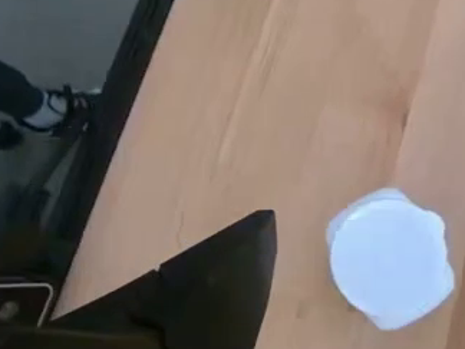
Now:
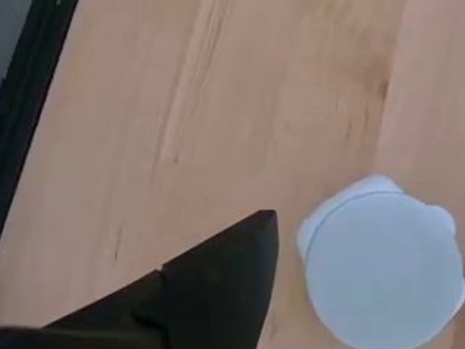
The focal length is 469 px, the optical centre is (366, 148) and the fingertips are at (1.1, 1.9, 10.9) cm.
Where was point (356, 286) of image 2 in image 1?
[371, 264]
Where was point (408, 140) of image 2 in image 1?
[421, 160]
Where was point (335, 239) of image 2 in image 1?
[357, 228]
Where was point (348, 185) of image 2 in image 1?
[367, 194]
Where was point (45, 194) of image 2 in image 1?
[125, 187]
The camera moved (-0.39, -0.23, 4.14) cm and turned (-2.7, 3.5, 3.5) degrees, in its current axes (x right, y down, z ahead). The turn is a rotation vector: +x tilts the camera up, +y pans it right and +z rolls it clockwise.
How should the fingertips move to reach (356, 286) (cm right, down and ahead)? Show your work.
In image 1: (371, 264)
Lens distortion: small
Corrected for the turn = (371, 264) rotated by (2.7, -3.5, -3.5) degrees = (349, 241)
Parallax in y = 241 - 286 = -45 px
Pixels from centre = 241 - 148 = 93 px
Depth = (focal length · move down - pixels from centre · move ahead) / parallax = (469 · (-0.23) - 93 · 4.14) / (-45) = (-107.87 - 385.02) / (-45) = -492.89 / (-45) = 11.0 cm
Right of the camera = (x - centre x) · depth / focal length = (356 - 366) · 11.0 / 469 = -0.2 cm
Down from the camera = (y - centre y) · depth / focal length = (286 - 148) · 11.0 / 469 = 3.2 cm
From the fingertips = (right, down, depth) - fingertips = (-0.2, 3.2, 11.0) - (1.1, 1.9, 10.9) = (-1.3, 1.3, 0.1) cm
Is that point where the fingertips would close? maybe
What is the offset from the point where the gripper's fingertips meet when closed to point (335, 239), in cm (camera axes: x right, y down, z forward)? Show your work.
In image 1: (357, 228)
Lens distortion: small
Corrected for the turn = (357, 228) rotated by (2.7, -3.5, -3.5) degrees = (333, 207)
Parallax in y = 207 - 239 = -32 px
Pixels from centre = 207 - 148 = 59 px
Depth = (focal length · move down - pixels from centre · move ahead) / parallax = (469 · (-0.23) - 59 · 4.14) / (-32) = (-107.87 - 244.26) / (-32) = -352.13 / (-32) = 11.0 cm
Right of the camera = (x - centre x) · depth / focal length = (335 - 366) · 11.0 / 469 = -0.7 cm
Down from the camera = (y - centre y) · depth / focal length = (239 - 148) · 11.0 / 469 = 2.1 cm
From the fingertips = (right, down, depth) - fingertips = (-0.7, 2.1, 11.0) - (1.1, 1.9, 10.9) = (-1.8, 0.2, 0.1) cm
Is that point where the fingertips would close? yes
